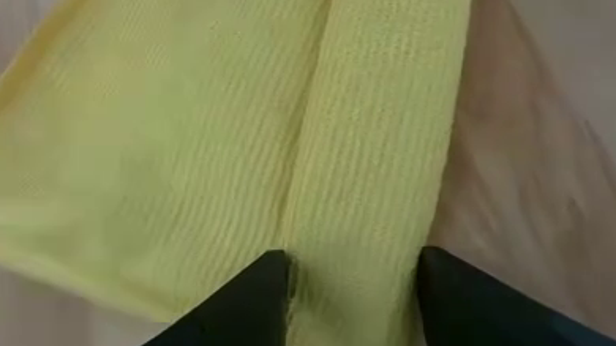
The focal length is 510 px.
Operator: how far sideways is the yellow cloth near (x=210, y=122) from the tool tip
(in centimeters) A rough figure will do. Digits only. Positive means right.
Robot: -3
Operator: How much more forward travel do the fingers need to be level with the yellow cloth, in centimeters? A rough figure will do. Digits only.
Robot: 3
